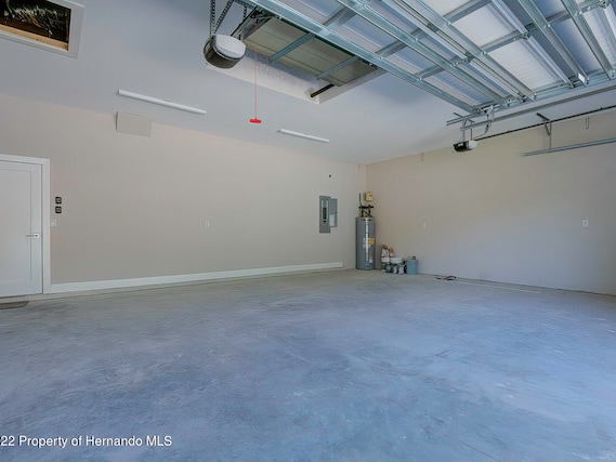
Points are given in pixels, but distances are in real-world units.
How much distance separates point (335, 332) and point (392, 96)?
3544 millimetres

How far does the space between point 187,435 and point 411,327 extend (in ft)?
8.65

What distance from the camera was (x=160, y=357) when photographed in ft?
9.29

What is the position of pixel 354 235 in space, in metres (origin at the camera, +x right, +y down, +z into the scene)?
(1.45, 0.13, 9.73)

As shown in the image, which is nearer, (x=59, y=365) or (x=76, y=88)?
(x=59, y=365)

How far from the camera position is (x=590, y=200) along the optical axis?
5.59 meters

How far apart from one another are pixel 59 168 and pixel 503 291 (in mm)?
8236

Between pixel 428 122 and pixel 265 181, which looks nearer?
pixel 428 122

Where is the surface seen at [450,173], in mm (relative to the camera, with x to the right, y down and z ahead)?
(3571, -1430, 7775)

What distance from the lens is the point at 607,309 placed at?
14.2ft

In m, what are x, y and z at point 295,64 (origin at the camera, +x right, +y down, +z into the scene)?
(-0.17, -2.21, 4.22)

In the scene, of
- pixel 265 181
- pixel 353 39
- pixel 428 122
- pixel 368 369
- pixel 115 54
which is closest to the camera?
pixel 368 369

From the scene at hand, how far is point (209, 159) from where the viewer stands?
279 inches

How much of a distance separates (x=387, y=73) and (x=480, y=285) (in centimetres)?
476

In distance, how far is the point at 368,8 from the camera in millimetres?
2618

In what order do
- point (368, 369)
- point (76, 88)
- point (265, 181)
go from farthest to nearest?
point (265, 181) > point (76, 88) > point (368, 369)

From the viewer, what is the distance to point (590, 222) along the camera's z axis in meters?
5.58

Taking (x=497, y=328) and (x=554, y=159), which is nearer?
(x=497, y=328)

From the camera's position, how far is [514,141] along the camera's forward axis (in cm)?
662

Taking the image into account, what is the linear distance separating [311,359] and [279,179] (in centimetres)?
599

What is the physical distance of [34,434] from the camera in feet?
5.95

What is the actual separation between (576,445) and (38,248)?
7.17 meters

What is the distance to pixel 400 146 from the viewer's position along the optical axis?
25.4 ft
